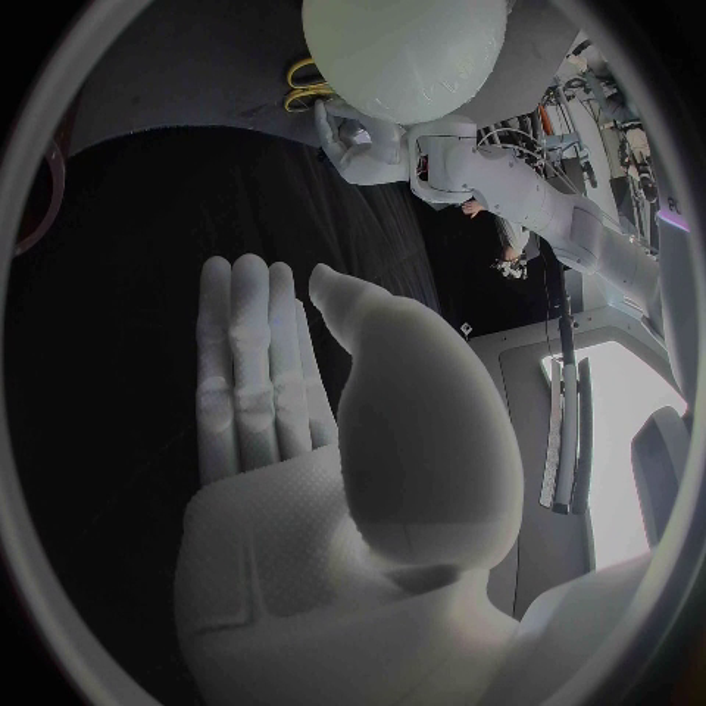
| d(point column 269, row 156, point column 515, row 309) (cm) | 294.6 |
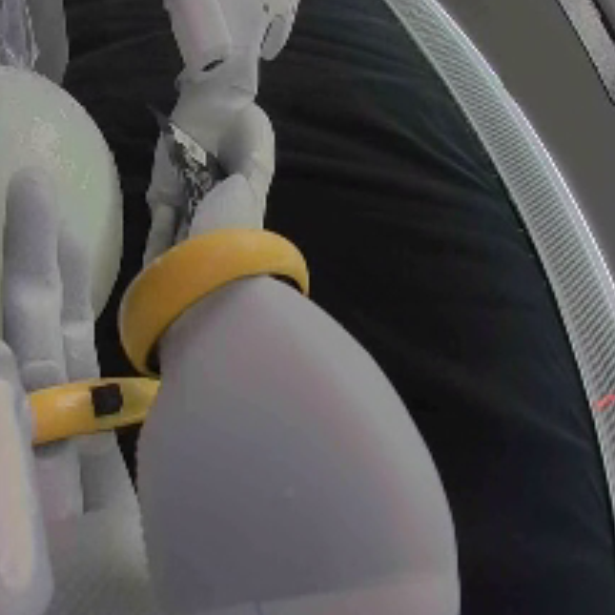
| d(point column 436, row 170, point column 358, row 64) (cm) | 50.3 |
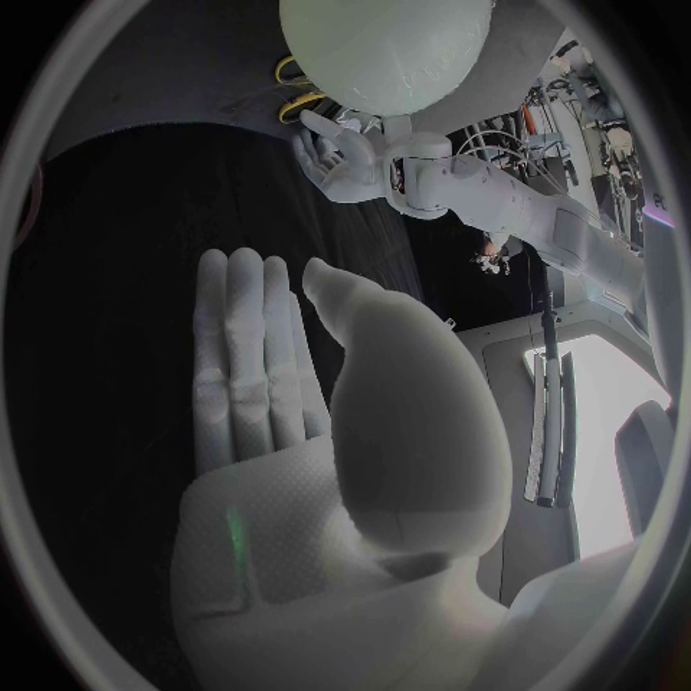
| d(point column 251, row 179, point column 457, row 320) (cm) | 283.5 |
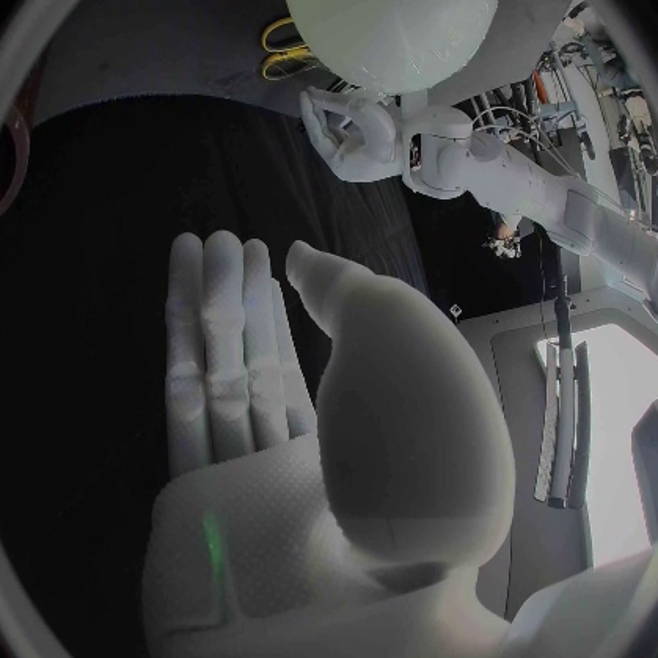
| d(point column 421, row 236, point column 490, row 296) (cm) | 110.0 |
